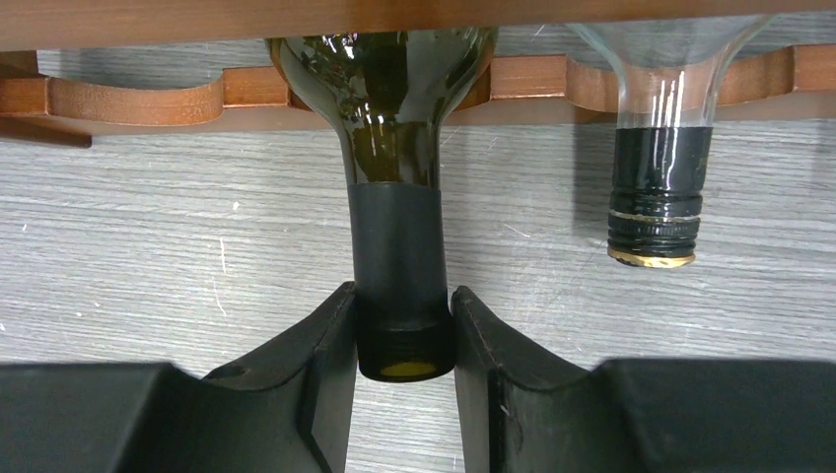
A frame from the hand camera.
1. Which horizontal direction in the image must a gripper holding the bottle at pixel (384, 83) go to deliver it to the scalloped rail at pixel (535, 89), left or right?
right
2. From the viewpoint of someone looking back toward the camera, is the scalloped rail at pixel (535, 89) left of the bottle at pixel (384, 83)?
yes
